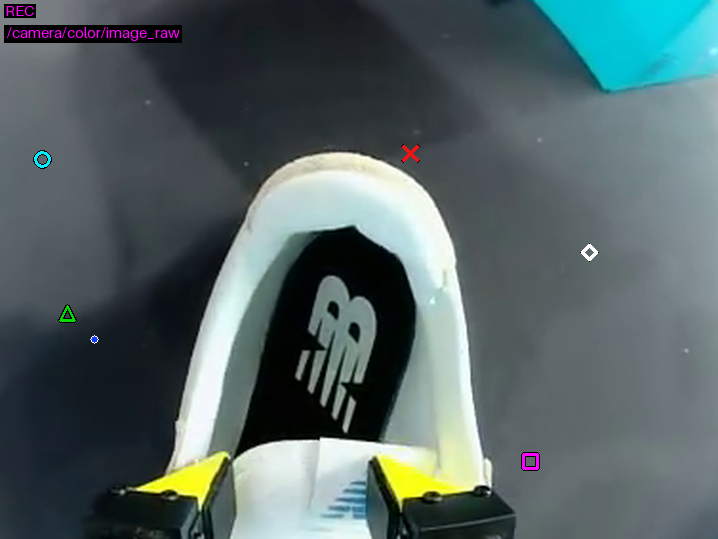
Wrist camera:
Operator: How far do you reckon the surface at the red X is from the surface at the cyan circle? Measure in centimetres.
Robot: 23.9 cm
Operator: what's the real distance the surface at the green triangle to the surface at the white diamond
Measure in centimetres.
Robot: 31.4 cm
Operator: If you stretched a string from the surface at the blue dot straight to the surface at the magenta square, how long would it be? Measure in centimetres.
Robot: 25.4 cm
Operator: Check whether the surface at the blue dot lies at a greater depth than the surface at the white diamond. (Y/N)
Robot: N
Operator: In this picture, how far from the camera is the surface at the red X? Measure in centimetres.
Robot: 22.1 cm
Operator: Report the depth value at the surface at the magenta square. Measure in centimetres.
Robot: 19.3 cm
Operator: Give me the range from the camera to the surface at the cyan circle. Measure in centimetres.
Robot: 20.1 cm
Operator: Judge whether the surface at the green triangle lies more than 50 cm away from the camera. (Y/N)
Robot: N
